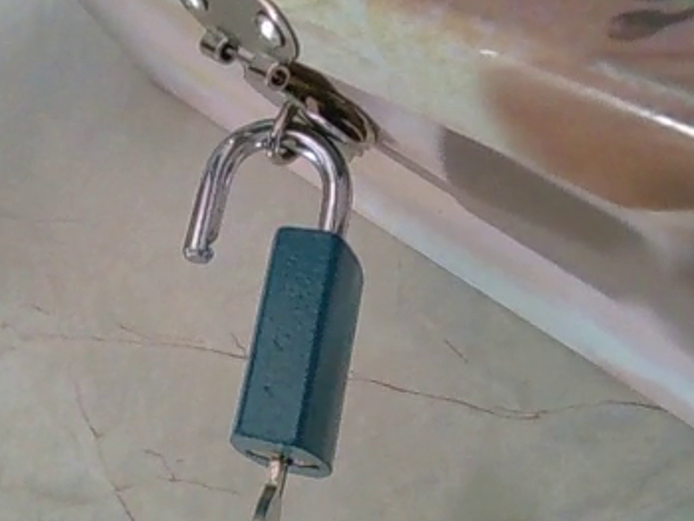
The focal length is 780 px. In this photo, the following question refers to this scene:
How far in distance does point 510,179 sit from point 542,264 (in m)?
0.024

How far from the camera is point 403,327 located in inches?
6.05

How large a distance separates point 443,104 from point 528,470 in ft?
0.254

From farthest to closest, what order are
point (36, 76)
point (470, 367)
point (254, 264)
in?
point (36, 76) > point (254, 264) > point (470, 367)

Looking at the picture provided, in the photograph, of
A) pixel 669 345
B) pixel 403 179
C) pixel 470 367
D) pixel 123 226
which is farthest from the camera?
pixel 123 226

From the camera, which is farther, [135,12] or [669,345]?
[135,12]

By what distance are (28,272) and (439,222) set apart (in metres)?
0.124

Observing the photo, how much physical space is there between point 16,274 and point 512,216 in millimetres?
152

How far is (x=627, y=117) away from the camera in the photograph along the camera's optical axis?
0.200ft

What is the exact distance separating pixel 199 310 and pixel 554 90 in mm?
124

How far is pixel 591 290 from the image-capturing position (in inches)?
4.00

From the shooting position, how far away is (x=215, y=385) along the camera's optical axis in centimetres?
16.4

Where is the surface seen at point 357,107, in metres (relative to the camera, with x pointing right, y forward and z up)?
(0.001, 0.105, 0.020)

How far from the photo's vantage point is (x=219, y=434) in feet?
0.517

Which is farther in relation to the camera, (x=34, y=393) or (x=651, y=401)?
(x=34, y=393)

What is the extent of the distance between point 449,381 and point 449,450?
0.013 metres

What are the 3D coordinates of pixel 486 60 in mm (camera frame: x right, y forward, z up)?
(11, 67, 17)

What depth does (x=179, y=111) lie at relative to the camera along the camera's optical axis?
208 millimetres

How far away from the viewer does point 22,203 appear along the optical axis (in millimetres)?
217

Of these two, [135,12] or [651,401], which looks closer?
[651,401]

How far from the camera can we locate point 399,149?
0.364 ft

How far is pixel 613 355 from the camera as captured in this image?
0.123 m

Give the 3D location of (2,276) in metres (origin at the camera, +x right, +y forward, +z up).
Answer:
(-0.095, 0.206, -0.004)
